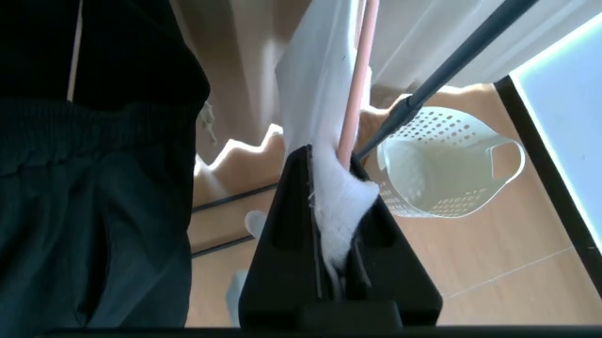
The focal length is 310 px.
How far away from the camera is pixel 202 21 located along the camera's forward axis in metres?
0.53

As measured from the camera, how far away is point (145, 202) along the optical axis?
0.25 meters

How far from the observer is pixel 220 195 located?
1.21 meters

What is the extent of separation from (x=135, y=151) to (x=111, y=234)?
6.6 centimetres

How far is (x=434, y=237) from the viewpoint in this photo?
1240 millimetres

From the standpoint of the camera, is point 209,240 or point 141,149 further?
point 209,240

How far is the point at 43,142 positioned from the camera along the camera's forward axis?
17.5 centimetres

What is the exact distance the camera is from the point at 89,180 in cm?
20.5

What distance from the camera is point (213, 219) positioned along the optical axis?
1.18 metres

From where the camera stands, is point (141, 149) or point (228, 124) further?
point (228, 124)

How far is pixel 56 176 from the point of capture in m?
0.18

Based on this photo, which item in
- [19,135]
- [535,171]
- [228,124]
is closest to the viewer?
[19,135]

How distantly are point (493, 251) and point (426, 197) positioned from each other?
35.3cm

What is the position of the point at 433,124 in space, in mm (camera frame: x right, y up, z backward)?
(504, 172, -1128)

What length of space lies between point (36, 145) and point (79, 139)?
24 mm

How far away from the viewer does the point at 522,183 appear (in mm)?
1350

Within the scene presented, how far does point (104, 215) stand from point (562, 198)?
5.445 ft

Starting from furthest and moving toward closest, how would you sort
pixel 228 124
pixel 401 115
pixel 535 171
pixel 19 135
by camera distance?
1. pixel 535 171
2. pixel 228 124
3. pixel 401 115
4. pixel 19 135

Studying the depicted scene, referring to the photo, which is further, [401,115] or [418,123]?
[418,123]

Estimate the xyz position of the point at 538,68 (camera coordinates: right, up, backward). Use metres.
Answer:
(1.028, 0.439, -1.278)

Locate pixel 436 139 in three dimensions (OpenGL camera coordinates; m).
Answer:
(0.538, 0.120, -1.171)

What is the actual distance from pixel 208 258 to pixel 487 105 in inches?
55.18

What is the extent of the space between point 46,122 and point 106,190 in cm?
5.9
